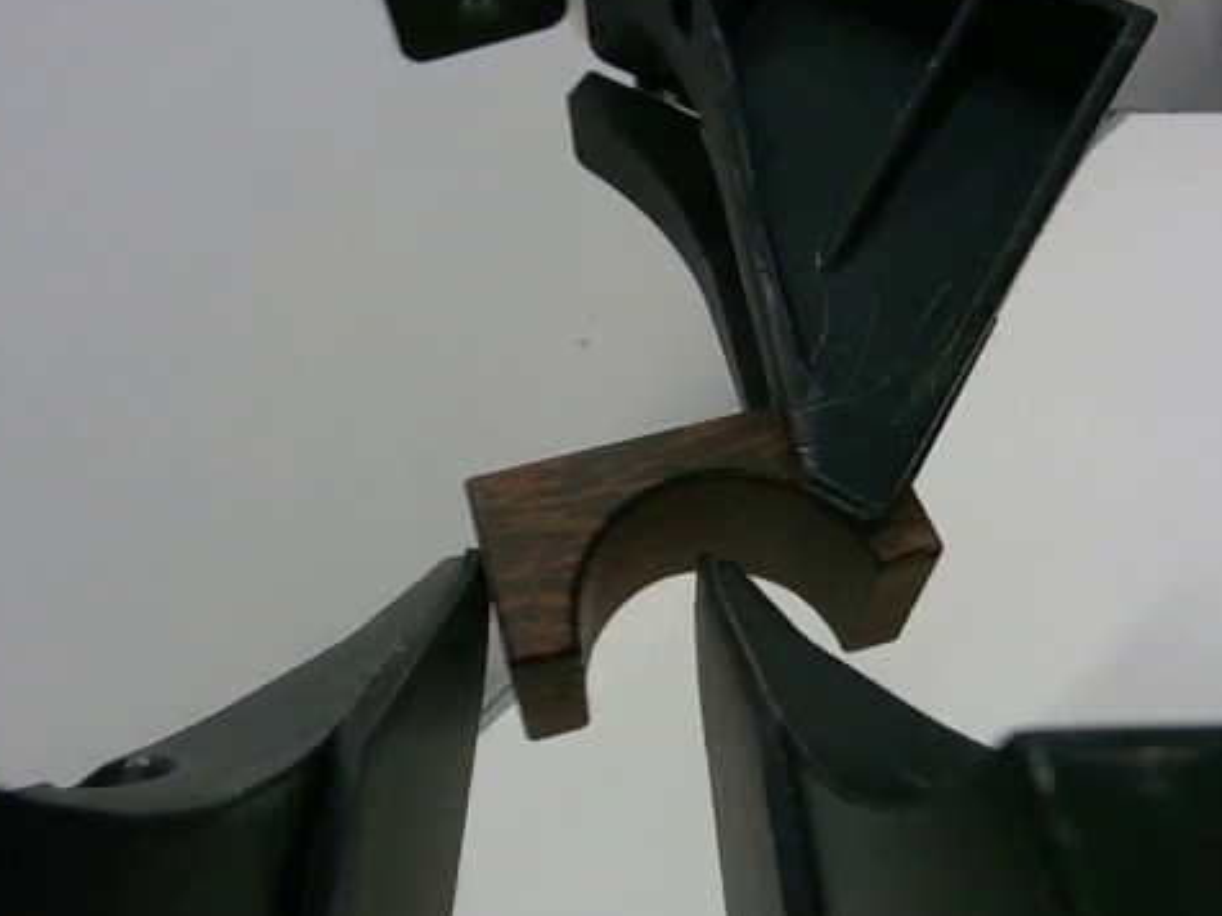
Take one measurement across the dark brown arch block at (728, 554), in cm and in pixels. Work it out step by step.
Physical size ≈ 6.1 cm
Opposite edges: (498, 610), (923, 507)
Size in the image = √((923 − 498)² + (610 − 507)²) = 437 px
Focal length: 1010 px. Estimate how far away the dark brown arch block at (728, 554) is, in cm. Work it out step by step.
Depth = focal length × physical size ÷ size in the image = 1010 × 6.1 ÷ 437 = 14.1 cm
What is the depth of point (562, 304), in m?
0.756
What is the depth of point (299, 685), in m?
0.096
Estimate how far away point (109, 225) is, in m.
0.621
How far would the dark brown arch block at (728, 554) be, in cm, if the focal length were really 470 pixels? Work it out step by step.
Depth = focal length × physical size ÷ size in the image = 470 × 6.1 ÷ 437 = 6.6 cm
